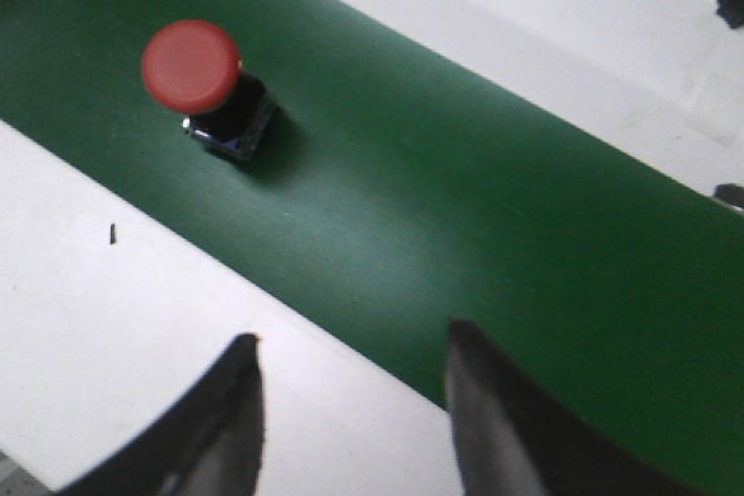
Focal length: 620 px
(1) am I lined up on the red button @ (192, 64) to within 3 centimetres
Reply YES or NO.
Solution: NO
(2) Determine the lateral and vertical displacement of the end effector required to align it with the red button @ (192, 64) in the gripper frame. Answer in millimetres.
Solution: 61 left; 38 up
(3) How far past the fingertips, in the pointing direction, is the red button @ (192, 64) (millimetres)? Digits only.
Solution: 136
